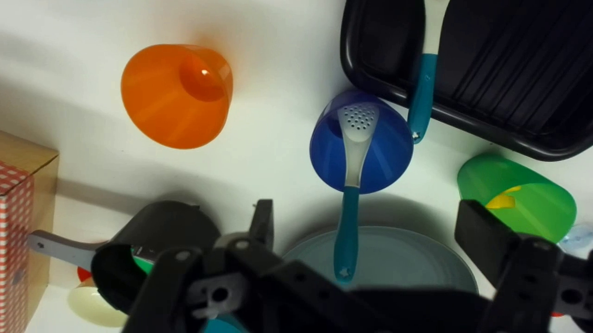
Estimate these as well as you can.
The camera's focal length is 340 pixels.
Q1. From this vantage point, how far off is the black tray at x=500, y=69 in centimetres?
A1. 30 centimetres

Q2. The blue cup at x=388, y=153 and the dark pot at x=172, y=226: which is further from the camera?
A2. the dark pot

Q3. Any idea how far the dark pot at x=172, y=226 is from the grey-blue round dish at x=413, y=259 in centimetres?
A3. 27 centimetres

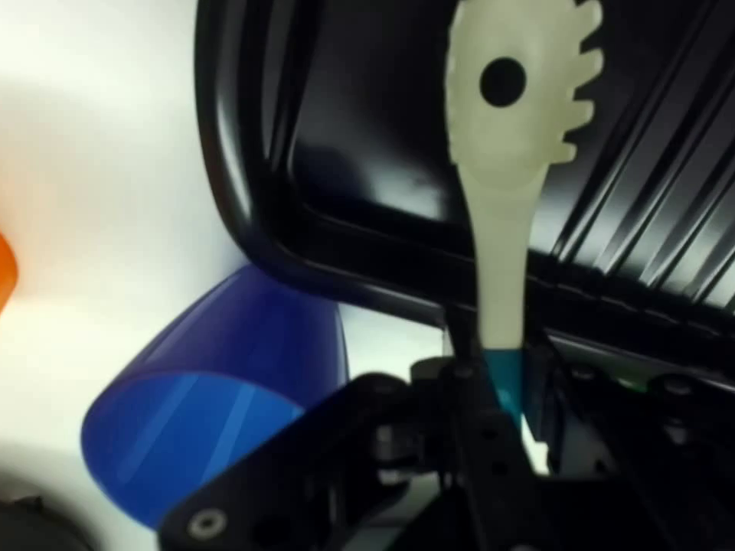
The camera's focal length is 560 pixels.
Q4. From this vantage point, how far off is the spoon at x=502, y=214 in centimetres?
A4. 14 centimetres

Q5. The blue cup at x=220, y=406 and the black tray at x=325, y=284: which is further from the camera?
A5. the blue cup

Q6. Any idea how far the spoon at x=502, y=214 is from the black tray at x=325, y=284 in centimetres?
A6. 6 centimetres

